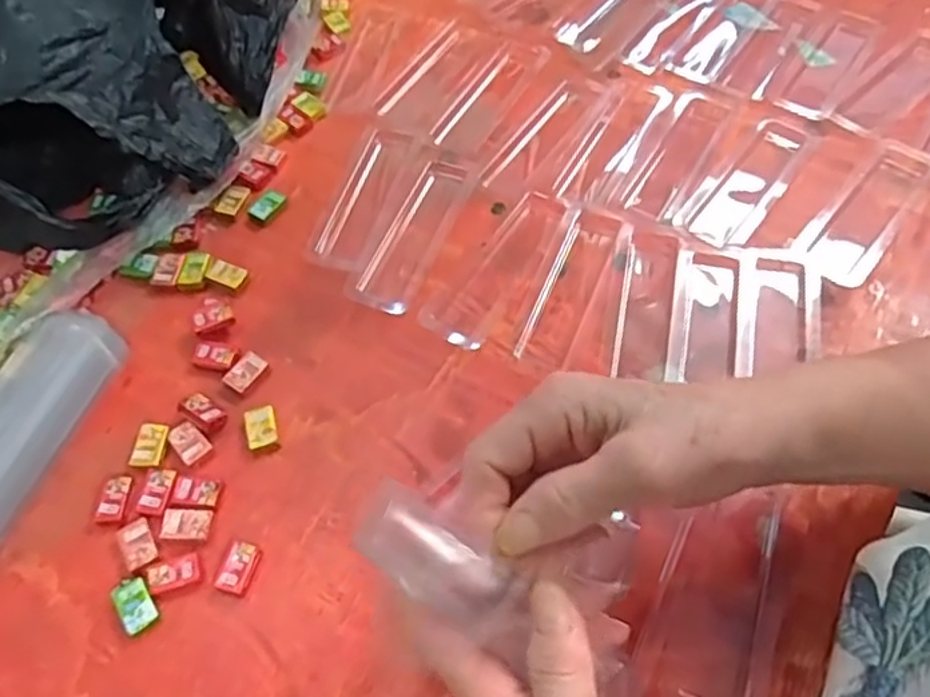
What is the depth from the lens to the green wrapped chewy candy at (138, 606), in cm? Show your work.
Opposite edges: (122, 580), (145, 629)
True size across the view ≈ 2.8 cm
Size in the image = √((145 - 122)² + (629 - 580)²) = 54 px
Focal length ≈ 750 px
Distance from the camera = focal length × true size / size in the image = 750 × 2.8 / 54 = 38.9 cm
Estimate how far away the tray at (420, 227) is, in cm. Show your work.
Opposite edges: (450, 162), (372, 307)
True size across the view ≈ 11.4 cm
Size in the image = √((450 - 372)² + (307 - 162)²) = 165 px
Distance from the camera = focal length × true size / size in the image = 750 × 11.4 / 165 = 51.8 cm
